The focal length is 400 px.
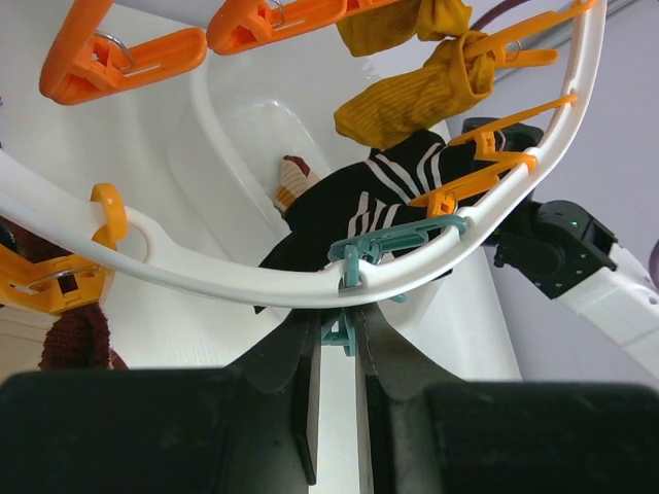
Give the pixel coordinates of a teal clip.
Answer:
[383,247]

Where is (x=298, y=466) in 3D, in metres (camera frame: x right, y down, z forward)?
(-0.007, 0.040, 0.074)

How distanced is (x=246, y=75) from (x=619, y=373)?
78.3 cm

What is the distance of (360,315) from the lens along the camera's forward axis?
11.4 cm

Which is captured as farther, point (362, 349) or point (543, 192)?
point (543, 192)

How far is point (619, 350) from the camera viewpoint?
704 millimetres

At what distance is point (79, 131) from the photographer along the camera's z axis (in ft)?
1.287

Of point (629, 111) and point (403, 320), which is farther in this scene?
point (629, 111)

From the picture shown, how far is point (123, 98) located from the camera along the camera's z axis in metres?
0.429

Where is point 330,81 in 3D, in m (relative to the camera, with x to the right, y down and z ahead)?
(-0.007, -0.228, 0.550)

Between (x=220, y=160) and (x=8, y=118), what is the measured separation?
0.200 metres

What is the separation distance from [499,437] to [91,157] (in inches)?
17.86

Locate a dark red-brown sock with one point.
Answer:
[77, 340]

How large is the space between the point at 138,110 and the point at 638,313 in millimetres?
516

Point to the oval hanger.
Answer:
(206, 278)

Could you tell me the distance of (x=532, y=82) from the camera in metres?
0.782

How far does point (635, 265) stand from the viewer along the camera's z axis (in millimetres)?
342

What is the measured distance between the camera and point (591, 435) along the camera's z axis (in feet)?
0.100

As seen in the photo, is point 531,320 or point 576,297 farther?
point 531,320

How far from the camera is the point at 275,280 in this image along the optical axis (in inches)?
4.52
